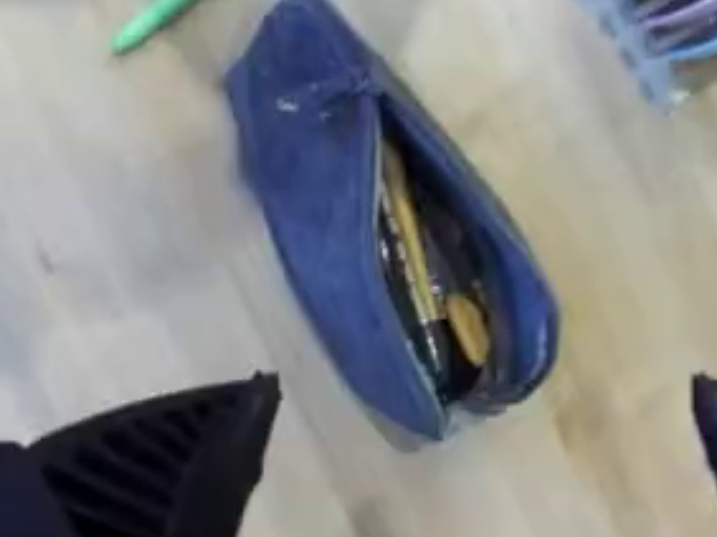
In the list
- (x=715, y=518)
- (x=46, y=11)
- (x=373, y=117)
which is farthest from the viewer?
(x=715, y=518)

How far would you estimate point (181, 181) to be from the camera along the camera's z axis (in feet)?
1.608

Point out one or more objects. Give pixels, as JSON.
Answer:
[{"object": "bag", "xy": [391, 219]}]

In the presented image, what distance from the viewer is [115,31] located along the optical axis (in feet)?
1.610

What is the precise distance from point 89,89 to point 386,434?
231 mm

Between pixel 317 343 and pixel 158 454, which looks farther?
pixel 317 343

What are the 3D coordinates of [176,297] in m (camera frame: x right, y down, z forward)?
(-0.090, 0.015, 0.479)

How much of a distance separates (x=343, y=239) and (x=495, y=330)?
0.360ft

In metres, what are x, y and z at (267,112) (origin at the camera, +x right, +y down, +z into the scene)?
(-0.044, -0.077, 0.476)

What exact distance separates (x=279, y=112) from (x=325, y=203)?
0.054m

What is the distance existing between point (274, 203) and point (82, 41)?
0.398 feet

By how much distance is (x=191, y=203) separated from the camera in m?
0.490

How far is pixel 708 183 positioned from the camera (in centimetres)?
61.2

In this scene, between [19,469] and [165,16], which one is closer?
[19,469]

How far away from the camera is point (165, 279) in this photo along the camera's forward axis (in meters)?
0.479

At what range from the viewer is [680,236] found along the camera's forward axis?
596 millimetres

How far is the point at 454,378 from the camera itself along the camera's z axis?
19.41 inches

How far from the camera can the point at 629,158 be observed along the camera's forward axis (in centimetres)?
59.2
